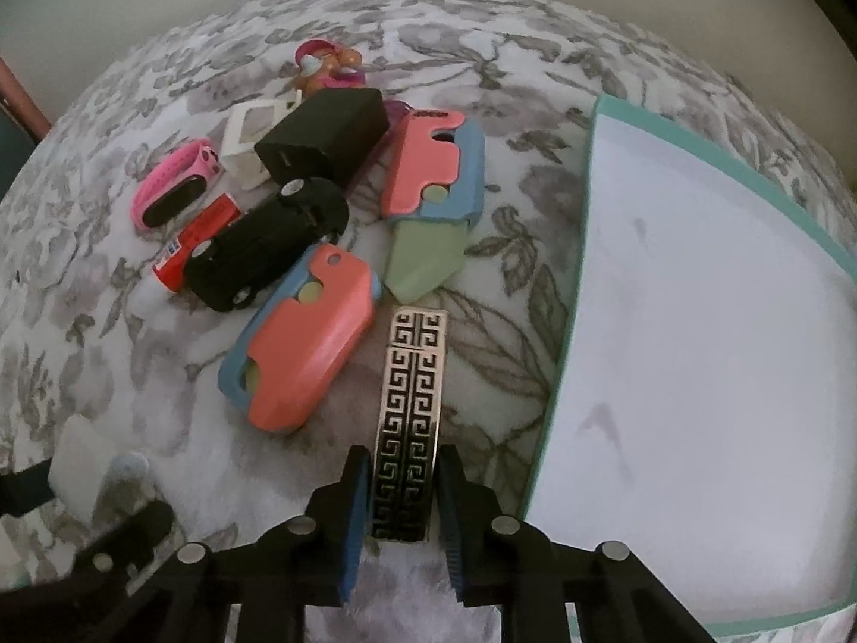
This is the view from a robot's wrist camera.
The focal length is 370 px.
Q: distance camera the patterned metal bar @ (410, 411)
Use centimetres.
A: About 11.5 centimetres
Q: Test: the patterned metal bar @ (410, 411) width greater than 4 centimetres? Yes or no?
A: No
Q: distance the toy car @ (270, 244) and the patterned metal bar @ (410, 411)
Use centimetres.
A: About 8.7 centimetres
Q: The patterned metal bar @ (410, 411), length end to end (centimetres)?
A: About 7.8 centimetres
Q: Can you tell how far the toy car @ (270, 244) is from the camera (centimetres)?
A: About 13.7 centimetres
